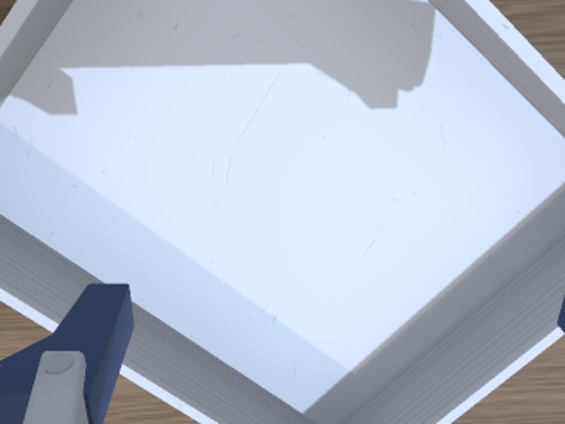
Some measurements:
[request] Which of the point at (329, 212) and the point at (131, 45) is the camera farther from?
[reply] the point at (329, 212)
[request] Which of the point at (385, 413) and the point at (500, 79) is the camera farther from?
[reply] the point at (385, 413)
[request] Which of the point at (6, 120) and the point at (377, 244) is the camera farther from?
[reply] the point at (377, 244)
